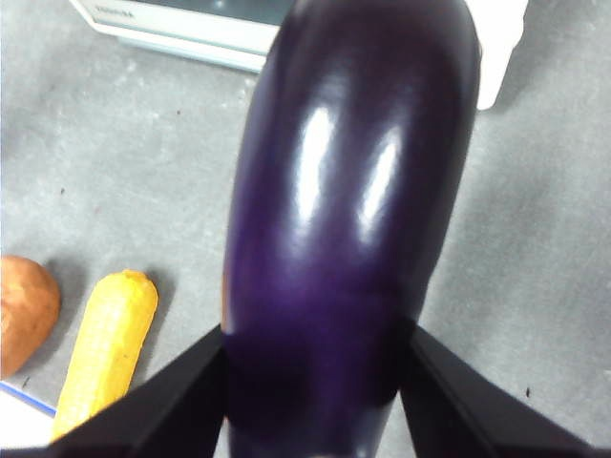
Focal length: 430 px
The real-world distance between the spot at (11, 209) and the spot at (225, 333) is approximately 380 millimeters.
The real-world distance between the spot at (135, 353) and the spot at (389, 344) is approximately 251 millimeters.
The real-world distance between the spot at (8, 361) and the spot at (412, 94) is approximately 330 millimeters.
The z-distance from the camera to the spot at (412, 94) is 73 millimeters.
